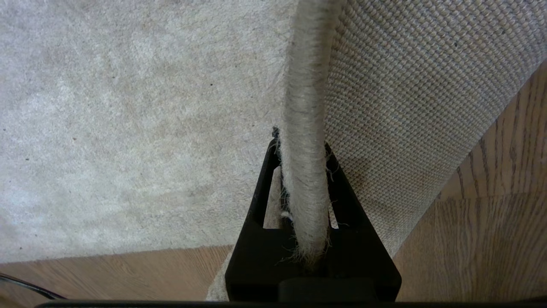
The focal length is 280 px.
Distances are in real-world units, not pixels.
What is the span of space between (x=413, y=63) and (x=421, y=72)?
0.010 m

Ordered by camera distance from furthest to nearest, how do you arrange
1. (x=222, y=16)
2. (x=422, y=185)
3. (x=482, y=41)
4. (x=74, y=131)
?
1. (x=74, y=131)
2. (x=422, y=185)
3. (x=222, y=16)
4. (x=482, y=41)

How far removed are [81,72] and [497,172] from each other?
0.454 m

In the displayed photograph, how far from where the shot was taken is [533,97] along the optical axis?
23.9 centimetres

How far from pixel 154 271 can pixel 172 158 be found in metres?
0.285

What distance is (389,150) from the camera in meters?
0.246

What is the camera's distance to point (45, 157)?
14.69 inches

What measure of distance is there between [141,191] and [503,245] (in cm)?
49.1

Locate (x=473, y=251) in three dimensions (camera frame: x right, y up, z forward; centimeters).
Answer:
(26.8, -12.7, 36.9)

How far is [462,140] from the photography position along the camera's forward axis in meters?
0.258

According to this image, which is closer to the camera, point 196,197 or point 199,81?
point 199,81

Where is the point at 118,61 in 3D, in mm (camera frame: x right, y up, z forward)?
(-158, 97, 277)

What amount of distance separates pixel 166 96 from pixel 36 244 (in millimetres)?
458

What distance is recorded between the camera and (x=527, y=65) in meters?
0.217

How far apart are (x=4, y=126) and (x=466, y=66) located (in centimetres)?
51.4

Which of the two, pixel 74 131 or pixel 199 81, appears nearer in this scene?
pixel 199 81

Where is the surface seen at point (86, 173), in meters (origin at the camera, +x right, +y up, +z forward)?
(-0.260, -0.022, 0.380)

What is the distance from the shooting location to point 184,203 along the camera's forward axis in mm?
388

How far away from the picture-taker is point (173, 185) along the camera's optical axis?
0.370 metres

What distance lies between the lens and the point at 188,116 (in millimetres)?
304

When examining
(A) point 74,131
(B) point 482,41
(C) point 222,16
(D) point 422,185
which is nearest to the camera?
(B) point 482,41

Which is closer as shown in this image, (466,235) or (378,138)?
(378,138)

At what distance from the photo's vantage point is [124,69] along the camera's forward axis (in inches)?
11.09
